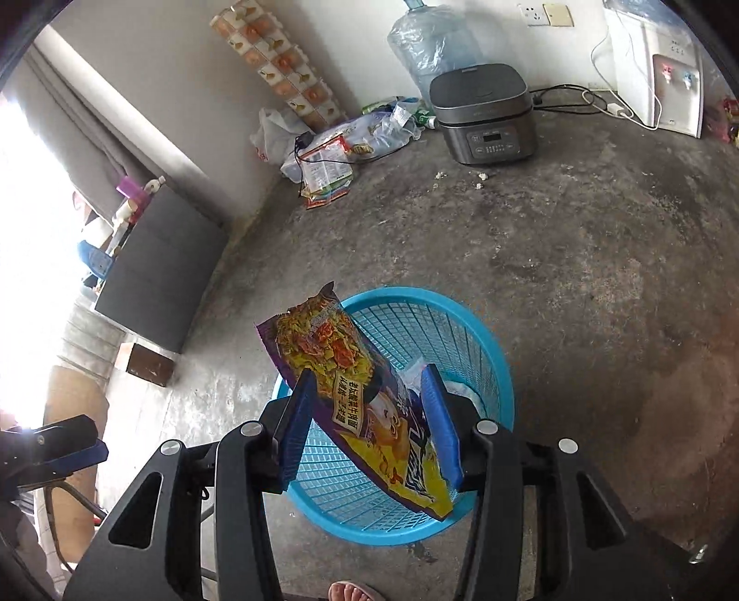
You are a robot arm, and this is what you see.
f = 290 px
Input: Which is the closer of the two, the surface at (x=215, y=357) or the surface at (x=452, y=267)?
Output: the surface at (x=452, y=267)
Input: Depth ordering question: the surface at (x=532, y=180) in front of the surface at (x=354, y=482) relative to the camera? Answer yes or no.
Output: no
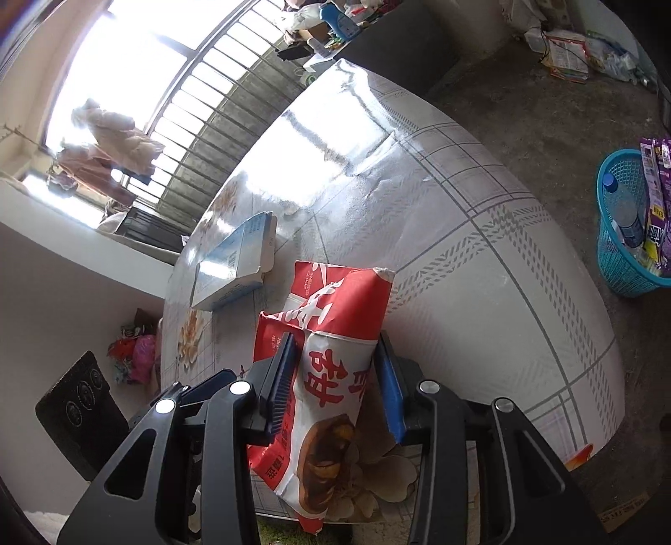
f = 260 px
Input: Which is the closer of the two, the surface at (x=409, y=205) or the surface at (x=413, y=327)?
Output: the surface at (x=413, y=327)
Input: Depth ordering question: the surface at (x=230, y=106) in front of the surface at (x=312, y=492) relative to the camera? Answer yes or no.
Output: no
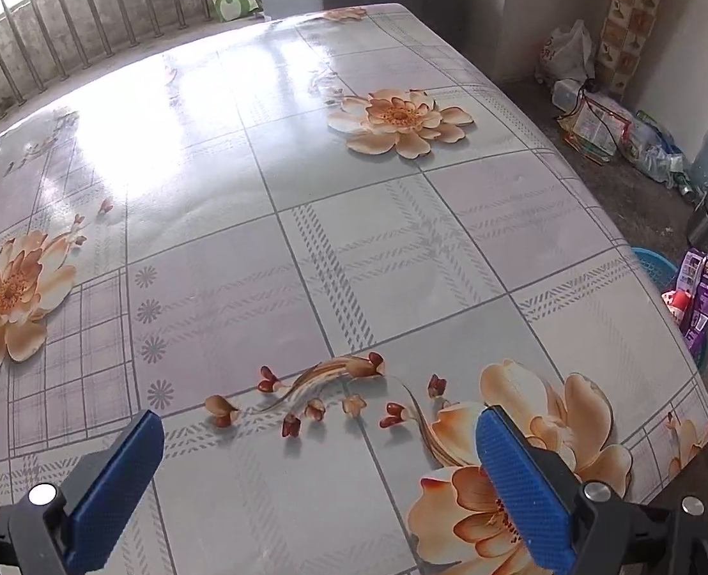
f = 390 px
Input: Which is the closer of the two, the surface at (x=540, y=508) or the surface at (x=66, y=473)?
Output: the surface at (x=540, y=508)
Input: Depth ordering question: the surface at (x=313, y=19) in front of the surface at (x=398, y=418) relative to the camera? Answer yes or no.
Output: no
